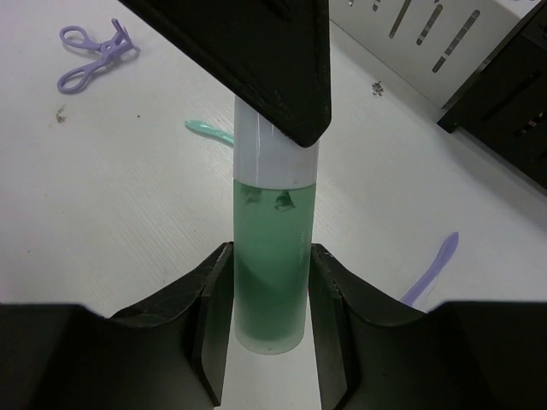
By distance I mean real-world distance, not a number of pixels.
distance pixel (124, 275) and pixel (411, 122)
Approx. 34.2 centimeters.

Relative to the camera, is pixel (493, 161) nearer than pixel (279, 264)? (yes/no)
No.

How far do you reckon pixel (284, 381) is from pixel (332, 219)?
Approx. 15.5 centimeters.

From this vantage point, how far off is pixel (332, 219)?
Approx. 33.8 centimeters.

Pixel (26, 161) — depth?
Approx. 34.2 centimeters.

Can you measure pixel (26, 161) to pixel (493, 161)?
Approx. 49.8 centimeters.

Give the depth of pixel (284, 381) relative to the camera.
Approx. 28.8 centimeters.

